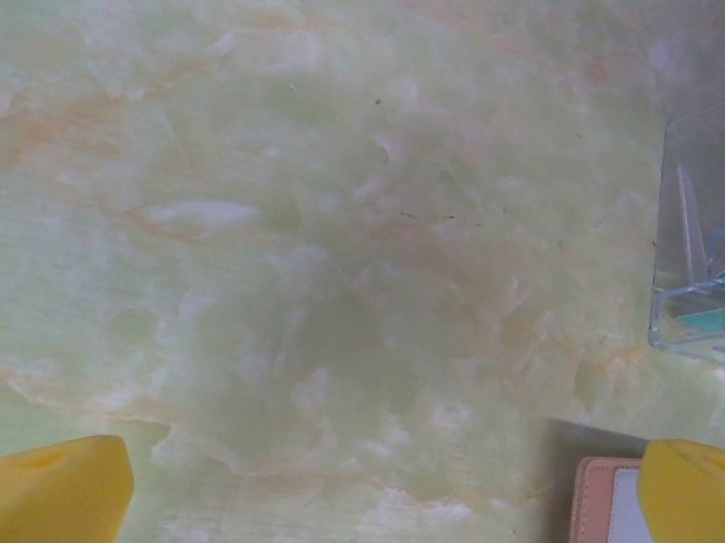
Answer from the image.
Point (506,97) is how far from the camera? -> About 19.7cm.
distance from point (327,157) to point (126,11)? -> Around 7.1cm, point to point.
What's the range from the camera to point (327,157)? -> Somewhere near 16.8cm.
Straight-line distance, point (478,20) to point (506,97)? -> Somewhere around 3.1cm.
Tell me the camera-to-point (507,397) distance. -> The depth is 18.4cm.
